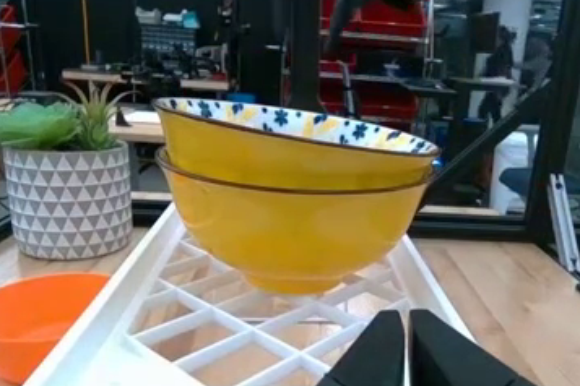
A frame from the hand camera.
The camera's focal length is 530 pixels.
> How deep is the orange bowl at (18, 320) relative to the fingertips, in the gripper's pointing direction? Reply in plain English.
Close to 28.2 centimetres.
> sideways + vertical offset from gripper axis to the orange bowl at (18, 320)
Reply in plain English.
Move the gripper 29.1 centimetres to the left and 14.6 centimetres down.
